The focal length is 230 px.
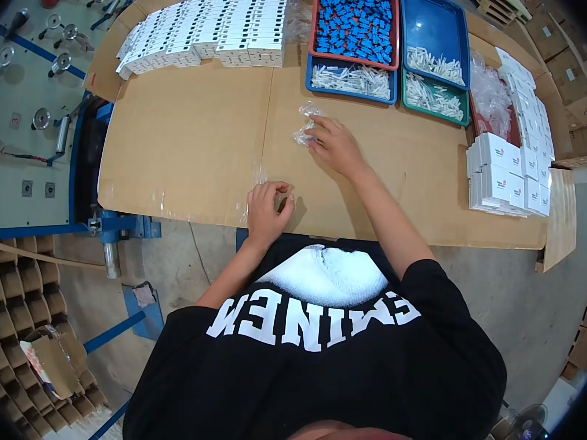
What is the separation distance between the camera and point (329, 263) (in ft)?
1.295

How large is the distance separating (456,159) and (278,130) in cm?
50.8

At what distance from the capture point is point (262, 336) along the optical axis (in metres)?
0.256

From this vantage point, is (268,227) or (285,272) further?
(268,227)

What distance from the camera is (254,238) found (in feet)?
1.567

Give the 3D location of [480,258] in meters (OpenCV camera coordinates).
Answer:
(1.244, 0.269, 1.096)

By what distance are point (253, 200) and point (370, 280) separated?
0.990 ft

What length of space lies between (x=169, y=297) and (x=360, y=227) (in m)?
1.338

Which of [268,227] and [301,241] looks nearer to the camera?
[268,227]

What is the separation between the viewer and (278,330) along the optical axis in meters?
0.276

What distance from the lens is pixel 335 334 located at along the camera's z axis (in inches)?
11.58

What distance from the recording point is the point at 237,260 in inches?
18.40

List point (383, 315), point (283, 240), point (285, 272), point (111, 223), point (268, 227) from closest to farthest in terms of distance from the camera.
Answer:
point (383, 315) → point (285, 272) → point (268, 227) → point (283, 240) → point (111, 223)

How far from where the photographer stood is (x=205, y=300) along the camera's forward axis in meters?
0.419

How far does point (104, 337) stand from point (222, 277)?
52.44 inches

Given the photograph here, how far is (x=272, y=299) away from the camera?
309 mm

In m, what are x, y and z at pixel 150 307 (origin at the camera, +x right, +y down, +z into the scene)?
(-1.027, 0.648, 1.302)

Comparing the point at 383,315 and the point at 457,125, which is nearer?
the point at 383,315

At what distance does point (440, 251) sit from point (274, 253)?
1194mm

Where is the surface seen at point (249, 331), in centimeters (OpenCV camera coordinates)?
(-5.4, 14.1, 25.6)

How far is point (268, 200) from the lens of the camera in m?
0.471

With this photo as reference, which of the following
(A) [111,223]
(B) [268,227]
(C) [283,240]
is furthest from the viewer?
(A) [111,223]

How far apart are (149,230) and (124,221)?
0.187 m
